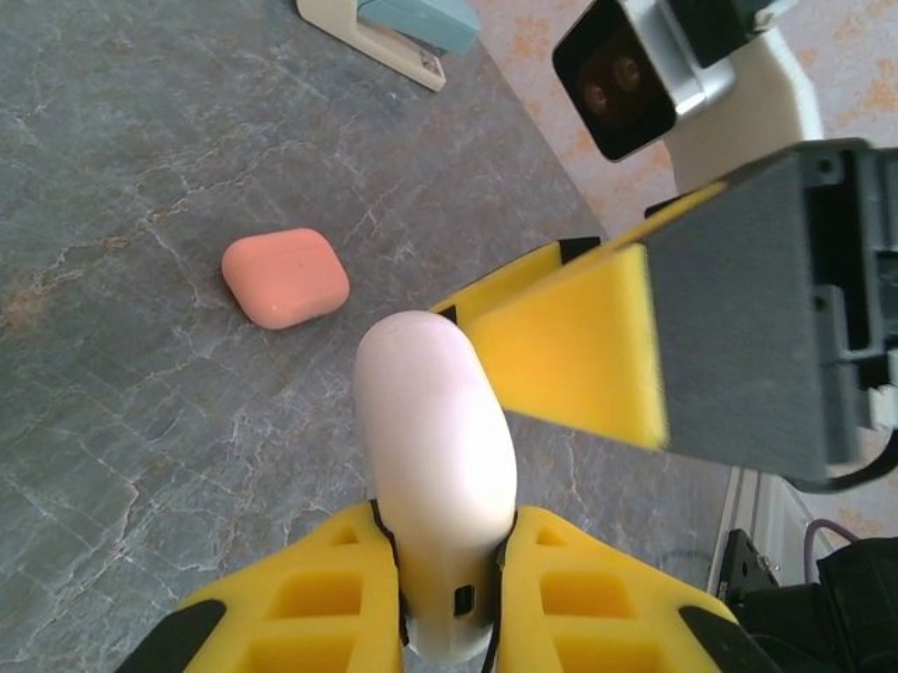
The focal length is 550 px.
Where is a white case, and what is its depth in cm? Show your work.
Pixel: (432, 464)
Edges: (375, 497), (517, 472)
Apparent span = √((517 − 375)² + (497 − 472)²) = 144 px
Real span ≈ 2.1 cm
Depth = focal length × real span / apparent span = 550 × 2.1 / 144 = 8.0 cm
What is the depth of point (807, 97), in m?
0.139
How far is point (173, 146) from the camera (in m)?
0.264
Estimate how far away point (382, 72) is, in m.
0.440
